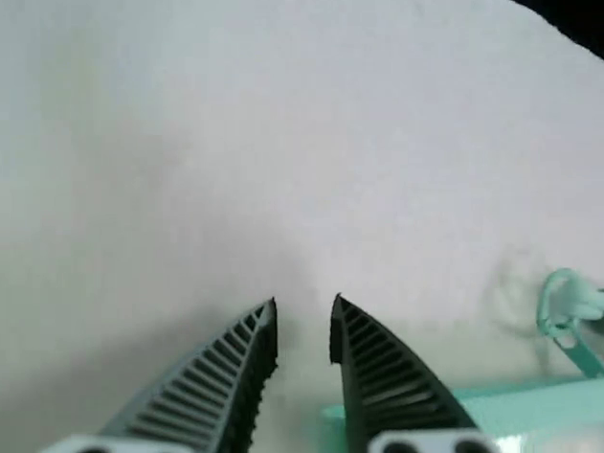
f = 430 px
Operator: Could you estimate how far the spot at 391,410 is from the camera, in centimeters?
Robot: Roughly 8.7 centimeters
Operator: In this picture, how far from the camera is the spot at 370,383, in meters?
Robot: Roughly 0.095 meters
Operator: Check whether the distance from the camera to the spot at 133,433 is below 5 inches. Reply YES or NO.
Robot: YES
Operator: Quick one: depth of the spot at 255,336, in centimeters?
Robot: Roughly 10.9 centimeters
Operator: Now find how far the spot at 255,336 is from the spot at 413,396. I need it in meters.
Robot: Roughly 0.040 meters
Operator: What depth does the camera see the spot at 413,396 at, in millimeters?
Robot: Roughly 90 millimeters
